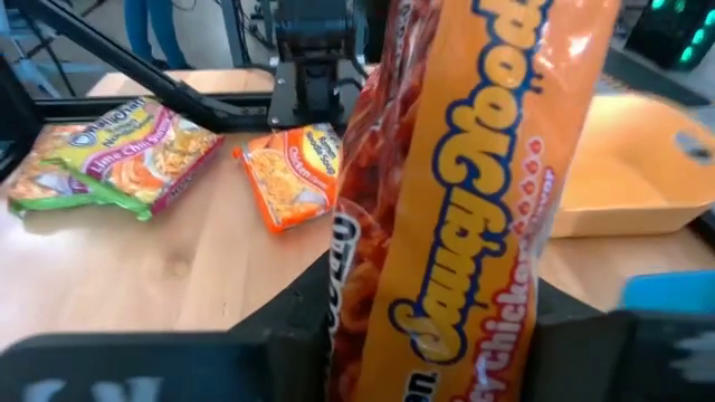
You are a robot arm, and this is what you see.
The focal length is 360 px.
From where the camera stands, is the point at (512, 365) or the point at (306, 247) closer?
=> the point at (512, 365)
what depth is the point at (618, 290) at
=> 30.4 cm
How far is the point at (303, 258) from me, looking through this camera?
=> 32.3 cm
In terms of distance from the camera, does the point at (604, 165) exceed the point at (148, 175)? (Y/N)
=> Y
